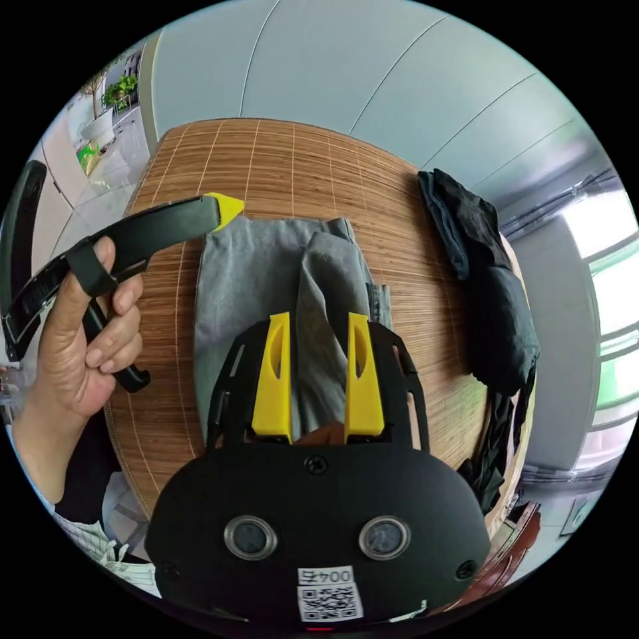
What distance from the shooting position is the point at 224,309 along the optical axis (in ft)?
0.595

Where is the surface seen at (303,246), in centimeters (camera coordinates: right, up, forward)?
(-1.7, 9.7, 22.1)

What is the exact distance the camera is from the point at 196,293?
0.593 feet

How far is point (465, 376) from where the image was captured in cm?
32.4

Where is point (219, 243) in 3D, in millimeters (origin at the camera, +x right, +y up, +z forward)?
(-112, 92, 186)

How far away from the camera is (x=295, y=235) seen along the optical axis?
0.222m

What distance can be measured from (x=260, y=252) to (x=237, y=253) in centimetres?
2.7

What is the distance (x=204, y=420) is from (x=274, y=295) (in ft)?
0.510

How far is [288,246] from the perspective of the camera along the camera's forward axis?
216mm

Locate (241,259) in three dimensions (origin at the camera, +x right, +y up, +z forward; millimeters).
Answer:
(-87, 74, 196)

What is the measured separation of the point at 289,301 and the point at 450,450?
0.436m

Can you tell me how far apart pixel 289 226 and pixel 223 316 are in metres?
0.141

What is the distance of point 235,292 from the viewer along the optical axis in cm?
18.9

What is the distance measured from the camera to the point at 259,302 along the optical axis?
0.198 metres

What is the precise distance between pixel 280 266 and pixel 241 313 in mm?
70

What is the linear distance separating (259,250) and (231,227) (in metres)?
0.048

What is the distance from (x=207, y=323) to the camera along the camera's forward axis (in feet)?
0.565

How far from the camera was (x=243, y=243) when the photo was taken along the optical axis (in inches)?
7.83
